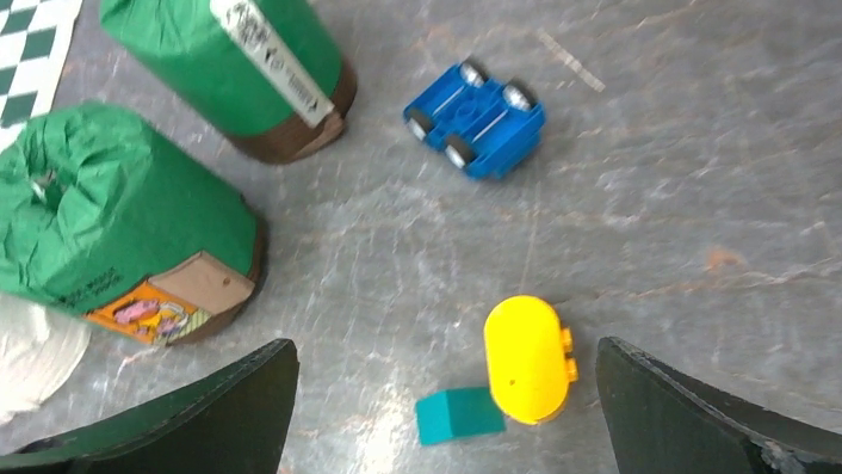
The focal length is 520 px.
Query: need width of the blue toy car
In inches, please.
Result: 2.4
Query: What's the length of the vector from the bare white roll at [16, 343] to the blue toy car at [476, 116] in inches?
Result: 12.8
